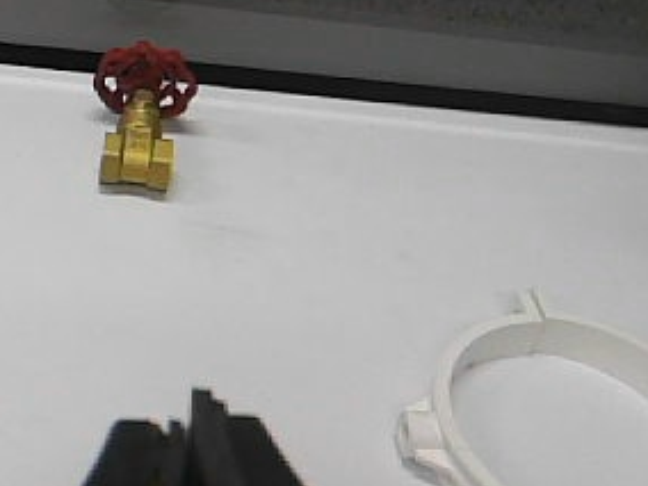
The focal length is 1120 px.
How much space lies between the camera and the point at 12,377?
427 millimetres

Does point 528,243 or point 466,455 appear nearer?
point 466,455

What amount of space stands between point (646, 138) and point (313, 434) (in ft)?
1.04

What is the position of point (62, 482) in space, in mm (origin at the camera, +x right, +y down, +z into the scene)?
(-94, 86, 396)

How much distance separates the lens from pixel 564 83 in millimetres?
648

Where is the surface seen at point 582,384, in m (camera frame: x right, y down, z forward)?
(0.109, 0.060, 0.498)

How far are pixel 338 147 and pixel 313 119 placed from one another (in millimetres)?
27

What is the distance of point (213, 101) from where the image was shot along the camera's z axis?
1.989ft

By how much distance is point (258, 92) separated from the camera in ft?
2.04

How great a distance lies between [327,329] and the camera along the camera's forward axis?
48.8 centimetres

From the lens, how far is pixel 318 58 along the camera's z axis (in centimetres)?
62.0

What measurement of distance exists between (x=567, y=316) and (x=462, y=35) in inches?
7.36

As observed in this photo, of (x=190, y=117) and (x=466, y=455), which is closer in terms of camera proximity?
(x=466, y=455)

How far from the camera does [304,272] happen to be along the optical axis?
51.4 centimetres

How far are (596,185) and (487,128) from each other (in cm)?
6.6

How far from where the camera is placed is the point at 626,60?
64.1cm

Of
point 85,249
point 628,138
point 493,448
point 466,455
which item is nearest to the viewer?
point 466,455

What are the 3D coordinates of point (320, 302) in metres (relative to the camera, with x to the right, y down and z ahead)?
(-0.002, 0.026, 0.500)

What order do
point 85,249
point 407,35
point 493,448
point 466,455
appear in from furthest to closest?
point 407,35 > point 85,249 > point 493,448 > point 466,455

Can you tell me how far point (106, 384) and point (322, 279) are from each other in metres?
0.12

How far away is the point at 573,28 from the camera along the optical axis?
0.62 m

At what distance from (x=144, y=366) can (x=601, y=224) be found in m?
0.26

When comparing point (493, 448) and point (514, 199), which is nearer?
point (493, 448)
